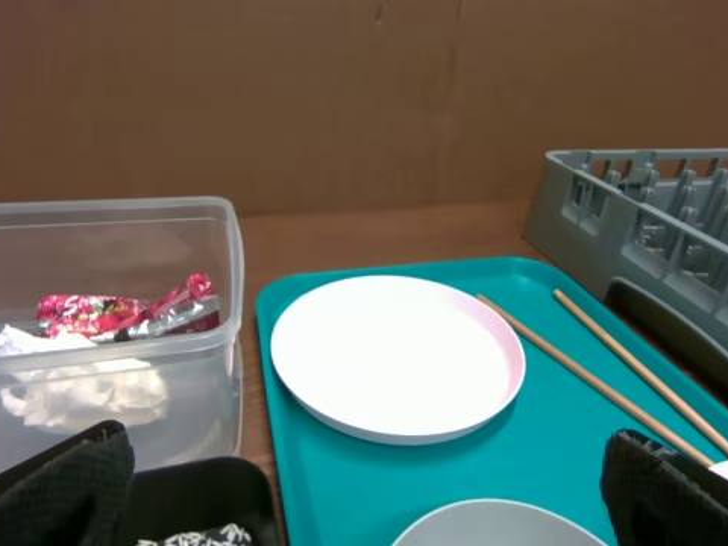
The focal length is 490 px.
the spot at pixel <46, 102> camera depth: 49.0cm
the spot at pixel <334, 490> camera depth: 27.8cm
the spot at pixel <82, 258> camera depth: 37.2cm
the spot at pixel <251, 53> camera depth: 51.8cm
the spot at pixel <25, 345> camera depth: 29.1cm
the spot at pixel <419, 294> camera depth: 43.4cm
